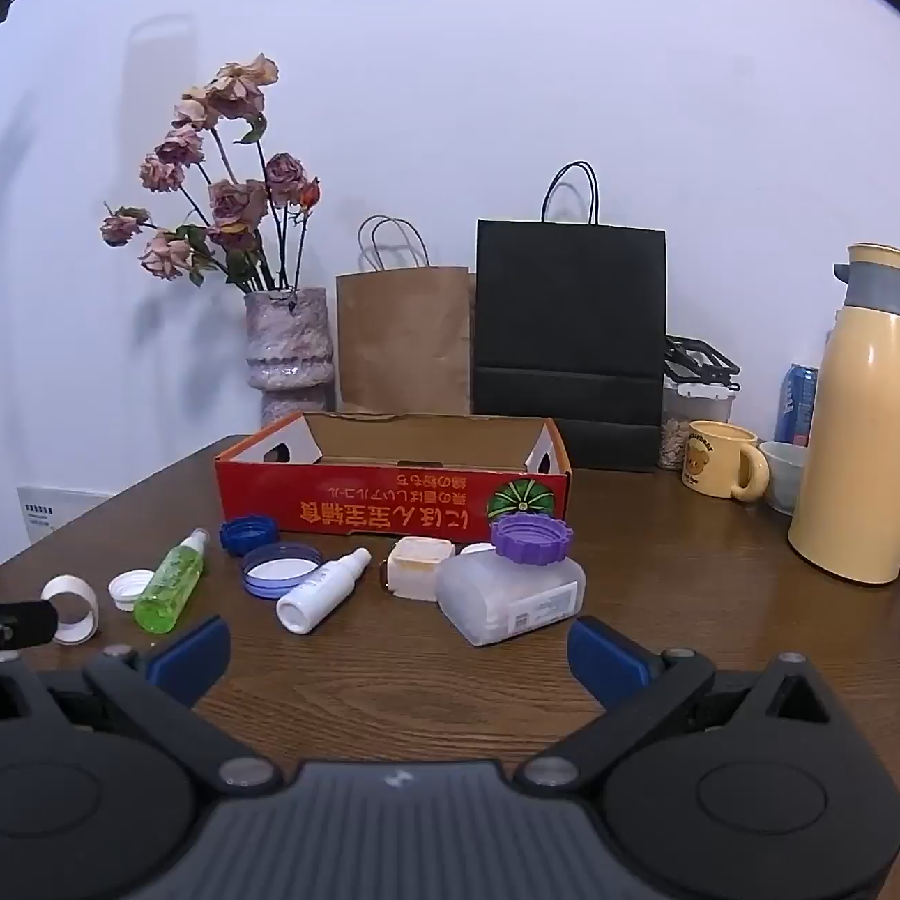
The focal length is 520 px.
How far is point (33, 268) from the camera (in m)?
0.895
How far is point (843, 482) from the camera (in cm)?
34.4
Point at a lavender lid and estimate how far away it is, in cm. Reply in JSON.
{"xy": [532, 539], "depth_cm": 32.4}
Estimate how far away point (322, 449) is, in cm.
69.8
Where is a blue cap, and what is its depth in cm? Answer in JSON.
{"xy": [245, 533], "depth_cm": 46.3}
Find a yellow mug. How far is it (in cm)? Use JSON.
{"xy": [718, 448], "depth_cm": 54.0}
